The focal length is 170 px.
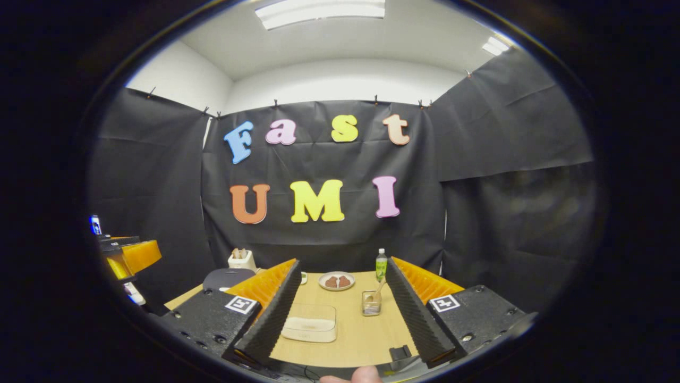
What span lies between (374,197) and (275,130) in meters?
0.890

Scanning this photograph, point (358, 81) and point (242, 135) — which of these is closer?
point (242, 135)

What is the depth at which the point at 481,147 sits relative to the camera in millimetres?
702

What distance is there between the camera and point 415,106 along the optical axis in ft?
4.079

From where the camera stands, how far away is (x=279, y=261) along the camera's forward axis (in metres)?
1.031

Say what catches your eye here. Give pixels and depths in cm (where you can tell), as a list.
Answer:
- small wire chopstick holder [370,307]
- green bottle [381,265]: 79.6 cm

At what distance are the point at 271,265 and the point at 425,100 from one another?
2.067m

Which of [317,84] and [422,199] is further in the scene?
[317,84]

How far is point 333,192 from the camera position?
3.689ft

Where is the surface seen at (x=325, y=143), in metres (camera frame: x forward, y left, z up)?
(1.154, 0.108, 0.420)

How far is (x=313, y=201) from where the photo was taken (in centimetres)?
111.1

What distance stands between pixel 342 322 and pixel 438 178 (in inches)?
46.82

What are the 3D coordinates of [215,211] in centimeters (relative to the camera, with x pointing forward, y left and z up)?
(96.7, 89.4, -13.3)

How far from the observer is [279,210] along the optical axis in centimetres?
107.9

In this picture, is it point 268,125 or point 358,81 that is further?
point 358,81

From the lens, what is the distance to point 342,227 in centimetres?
108.2

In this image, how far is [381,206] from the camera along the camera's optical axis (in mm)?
1092

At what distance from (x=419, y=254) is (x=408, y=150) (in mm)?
852
